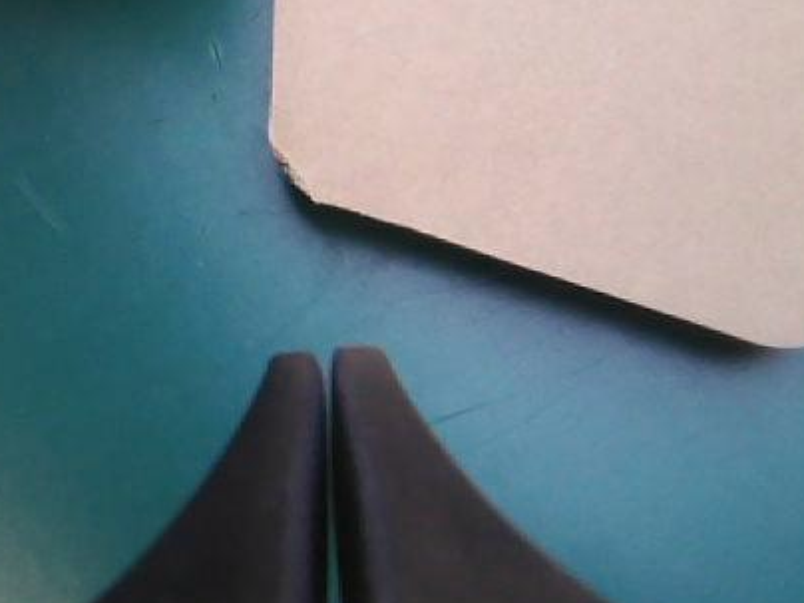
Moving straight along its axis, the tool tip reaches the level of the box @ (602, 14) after 12.5 cm.
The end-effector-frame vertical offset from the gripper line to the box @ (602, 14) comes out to 2.4 cm up.
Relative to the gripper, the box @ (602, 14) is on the right.
